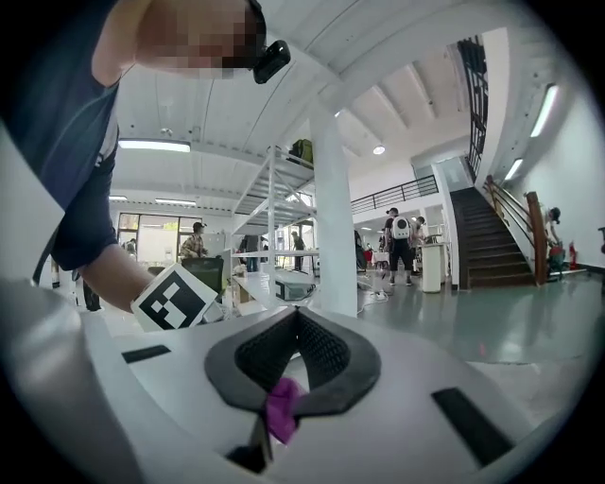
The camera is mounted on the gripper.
far object the spot at pixel (387, 174) vs the spot at pixel (387, 120) ... spot at pixel (387, 174)
more distant: the spot at pixel (354, 129) or the spot at pixel (183, 169) ... spot at pixel (354, 129)
more distant of the spot at pixel (222, 215) / the spot at pixel (334, 292) ... spot at pixel (222, 215)
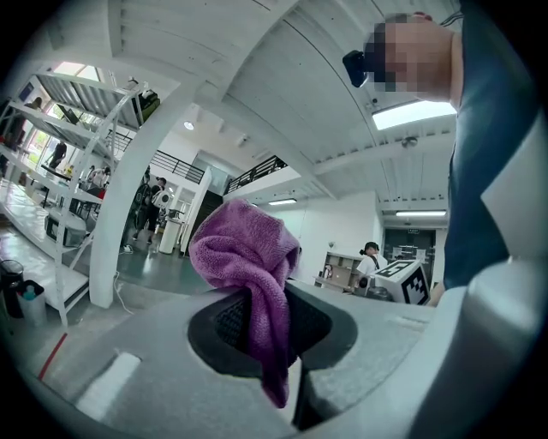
far object the spot at pixel (353, 233) vs the spot at pixel (319, 127) ... spot at pixel (353, 233)
more distant: the spot at pixel (311, 207) or the spot at pixel (336, 184) ... spot at pixel (311, 207)
more distant of the spot at pixel (354, 151) / the spot at pixel (181, 122) ... spot at pixel (181, 122)
